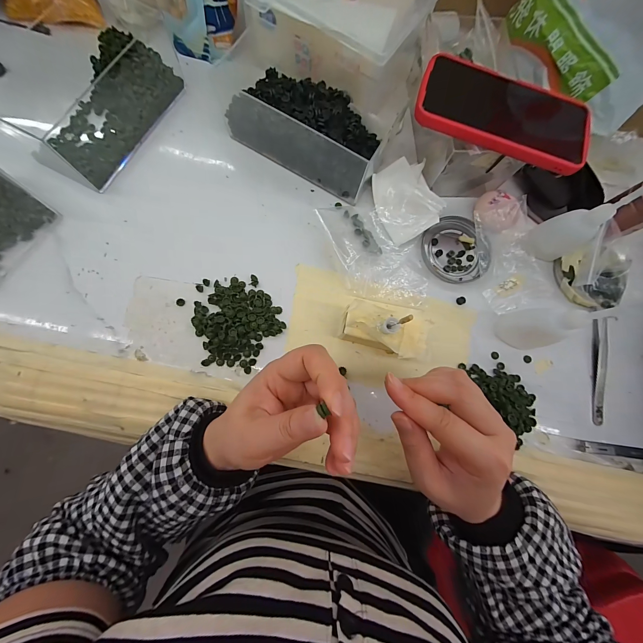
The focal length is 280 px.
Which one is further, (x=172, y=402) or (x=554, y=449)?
(x=554, y=449)

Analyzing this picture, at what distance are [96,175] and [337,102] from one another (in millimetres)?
264

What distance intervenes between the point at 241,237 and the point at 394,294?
17.8cm

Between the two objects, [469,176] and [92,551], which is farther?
[469,176]

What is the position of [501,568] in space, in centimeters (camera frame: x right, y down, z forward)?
(13.6, 18.7, 21.1)

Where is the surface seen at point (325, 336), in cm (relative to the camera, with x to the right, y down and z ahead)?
(0.4, 1.6, 29.1)

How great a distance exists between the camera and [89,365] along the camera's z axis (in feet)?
0.862

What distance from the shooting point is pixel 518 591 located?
22.6cm

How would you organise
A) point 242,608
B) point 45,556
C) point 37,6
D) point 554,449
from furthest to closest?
point 37,6 > point 554,449 > point 45,556 > point 242,608

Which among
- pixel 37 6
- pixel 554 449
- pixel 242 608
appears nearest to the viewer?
pixel 242 608

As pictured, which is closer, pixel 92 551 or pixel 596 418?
pixel 92 551

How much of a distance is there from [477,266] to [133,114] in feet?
1.376

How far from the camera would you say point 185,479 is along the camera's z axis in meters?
0.206

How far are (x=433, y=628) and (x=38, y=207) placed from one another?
497 millimetres

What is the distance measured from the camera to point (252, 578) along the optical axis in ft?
0.625

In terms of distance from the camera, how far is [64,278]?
11.13 inches

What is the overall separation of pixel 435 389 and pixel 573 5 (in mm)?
454

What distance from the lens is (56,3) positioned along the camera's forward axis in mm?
330

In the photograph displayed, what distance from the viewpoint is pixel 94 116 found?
1.044 feet

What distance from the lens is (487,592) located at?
242 mm

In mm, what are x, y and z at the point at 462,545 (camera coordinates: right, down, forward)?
(114, 181, 225)

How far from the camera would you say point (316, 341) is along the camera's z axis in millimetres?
290

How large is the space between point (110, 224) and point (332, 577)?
15.20 inches
